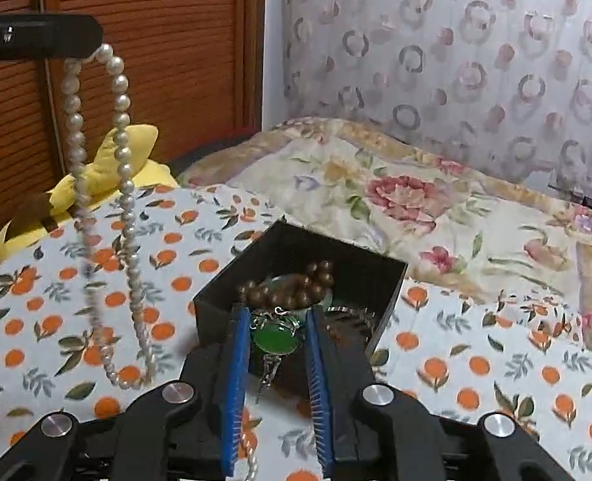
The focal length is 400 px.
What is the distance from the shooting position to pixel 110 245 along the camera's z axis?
41.6cm

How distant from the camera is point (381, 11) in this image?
1802mm

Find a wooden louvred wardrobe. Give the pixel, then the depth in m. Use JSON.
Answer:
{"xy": [150, 11], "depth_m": 0.880}

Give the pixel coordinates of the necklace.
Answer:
[125,205]

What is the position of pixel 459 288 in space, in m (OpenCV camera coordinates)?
(0.358, 0.107, 0.812)

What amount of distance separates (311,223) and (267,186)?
0.173 meters

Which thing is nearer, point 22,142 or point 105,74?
point 22,142

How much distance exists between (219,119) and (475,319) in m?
1.159

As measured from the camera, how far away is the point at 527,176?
1.841 m

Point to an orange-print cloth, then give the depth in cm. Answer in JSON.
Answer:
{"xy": [21, 334], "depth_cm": 29.7}

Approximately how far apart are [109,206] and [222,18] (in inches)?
37.06

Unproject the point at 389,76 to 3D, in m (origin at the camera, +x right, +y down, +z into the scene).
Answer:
(0.514, -0.876, 1.973)

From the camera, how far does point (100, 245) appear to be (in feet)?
1.361

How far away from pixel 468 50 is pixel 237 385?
2.080m

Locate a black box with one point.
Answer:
(228, 301)

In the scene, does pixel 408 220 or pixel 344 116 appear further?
pixel 344 116

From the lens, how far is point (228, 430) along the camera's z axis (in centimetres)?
7.5

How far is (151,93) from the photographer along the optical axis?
39.54 inches

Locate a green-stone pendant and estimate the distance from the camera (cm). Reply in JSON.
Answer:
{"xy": [273, 339], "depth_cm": 12.3}

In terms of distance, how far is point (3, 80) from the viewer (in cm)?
63.5

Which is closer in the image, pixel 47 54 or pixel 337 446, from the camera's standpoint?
pixel 337 446

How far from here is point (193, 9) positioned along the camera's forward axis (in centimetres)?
101.0
